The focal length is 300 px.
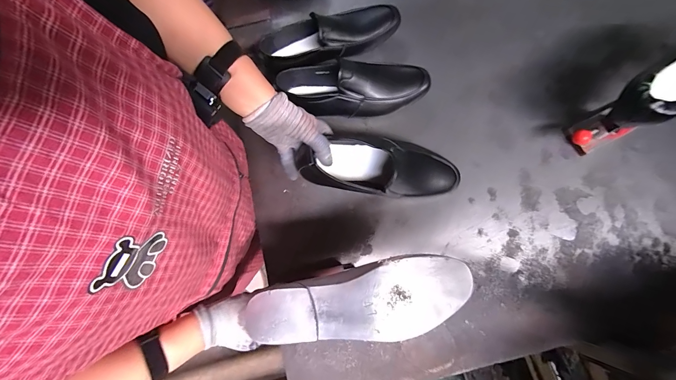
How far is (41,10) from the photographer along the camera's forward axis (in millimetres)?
159

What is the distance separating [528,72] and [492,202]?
10.69 inches

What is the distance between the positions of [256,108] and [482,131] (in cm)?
45.1

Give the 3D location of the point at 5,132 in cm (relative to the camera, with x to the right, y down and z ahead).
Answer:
(-16.4, -2.8, 14.8)

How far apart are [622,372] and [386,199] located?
1.609 ft

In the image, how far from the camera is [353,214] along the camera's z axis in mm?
571

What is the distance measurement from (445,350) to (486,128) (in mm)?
426

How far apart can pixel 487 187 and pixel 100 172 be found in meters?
0.59

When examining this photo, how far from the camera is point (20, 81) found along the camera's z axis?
0.15 meters

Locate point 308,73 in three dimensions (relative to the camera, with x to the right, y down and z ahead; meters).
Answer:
(-0.059, -0.233, 0.600)

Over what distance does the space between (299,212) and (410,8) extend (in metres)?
0.59

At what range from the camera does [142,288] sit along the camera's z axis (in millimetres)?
251

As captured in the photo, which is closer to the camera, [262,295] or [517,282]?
[262,295]

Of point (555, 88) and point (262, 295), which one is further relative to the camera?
point (555, 88)

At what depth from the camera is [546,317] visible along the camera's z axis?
529 millimetres

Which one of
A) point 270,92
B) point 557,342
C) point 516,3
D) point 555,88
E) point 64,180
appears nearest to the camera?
point 64,180

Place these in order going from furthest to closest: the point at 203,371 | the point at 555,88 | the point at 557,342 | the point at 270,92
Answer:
the point at 203,371, the point at 555,88, the point at 557,342, the point at 270,92

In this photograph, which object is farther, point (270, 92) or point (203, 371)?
point (203, 371)

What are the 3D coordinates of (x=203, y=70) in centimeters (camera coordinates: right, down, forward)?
(-16.3, -14.6, 36.6)

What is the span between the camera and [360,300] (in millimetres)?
375

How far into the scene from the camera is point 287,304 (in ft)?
1.27

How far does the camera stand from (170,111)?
0.24 m

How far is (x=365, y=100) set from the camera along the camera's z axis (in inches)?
22.65
